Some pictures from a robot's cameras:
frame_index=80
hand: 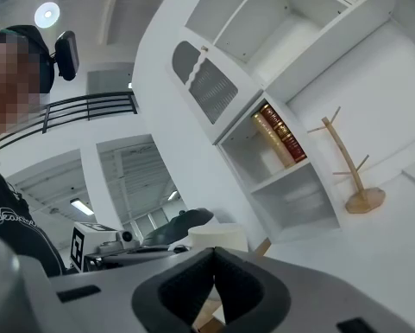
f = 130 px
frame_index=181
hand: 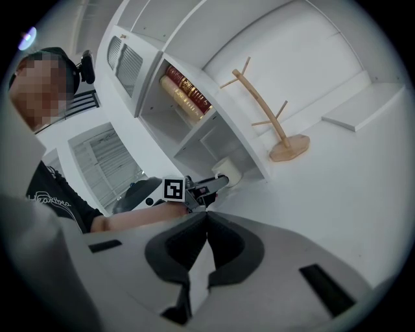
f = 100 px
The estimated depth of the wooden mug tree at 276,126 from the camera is 0.3m.
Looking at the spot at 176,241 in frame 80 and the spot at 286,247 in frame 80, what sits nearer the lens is the spot at 286,247 in frame 80.
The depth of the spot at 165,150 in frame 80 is 1.5m.
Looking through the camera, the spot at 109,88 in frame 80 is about 3.0m away.
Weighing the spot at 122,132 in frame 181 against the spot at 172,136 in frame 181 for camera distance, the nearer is the spot at 172,136 in frame 181.
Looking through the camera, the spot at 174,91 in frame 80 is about 1.1m away.
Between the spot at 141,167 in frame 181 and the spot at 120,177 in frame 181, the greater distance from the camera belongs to the spot at 120,177 in frame 181.
